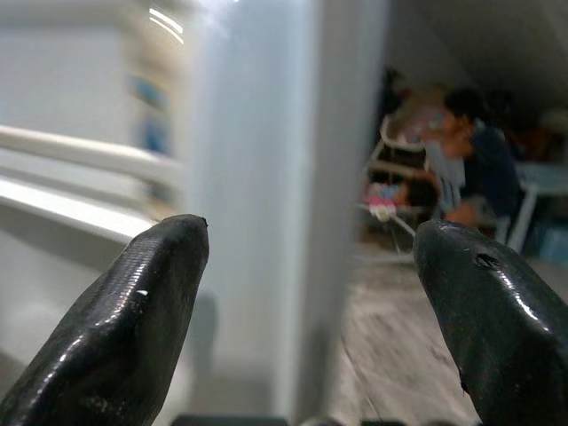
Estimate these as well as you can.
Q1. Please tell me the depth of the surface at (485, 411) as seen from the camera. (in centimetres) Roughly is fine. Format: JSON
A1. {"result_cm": 7}

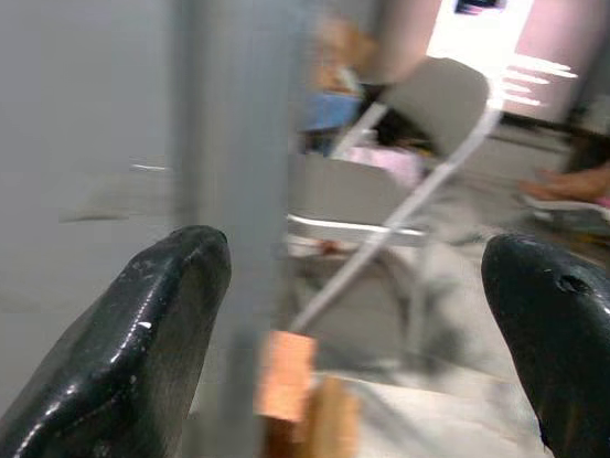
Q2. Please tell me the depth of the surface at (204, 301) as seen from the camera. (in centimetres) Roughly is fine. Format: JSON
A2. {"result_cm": 9}

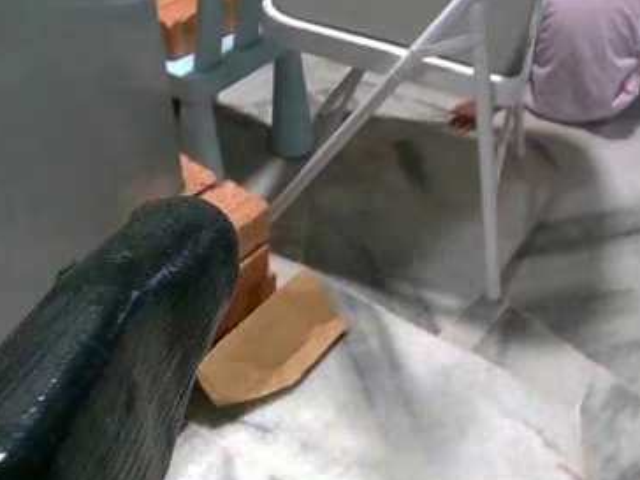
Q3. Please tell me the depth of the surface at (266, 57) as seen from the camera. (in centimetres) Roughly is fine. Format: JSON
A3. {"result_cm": 113}

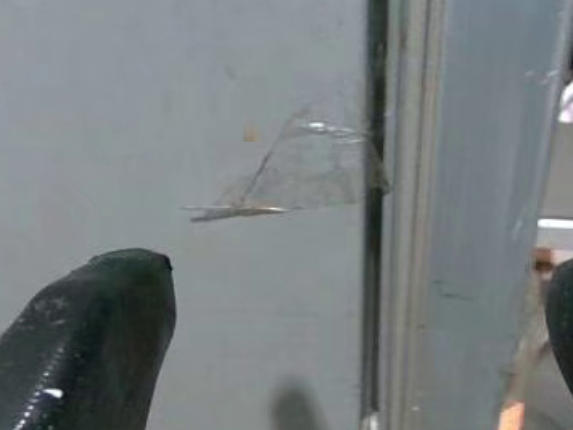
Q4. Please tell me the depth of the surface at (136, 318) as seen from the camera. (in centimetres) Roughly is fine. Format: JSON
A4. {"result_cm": 9}

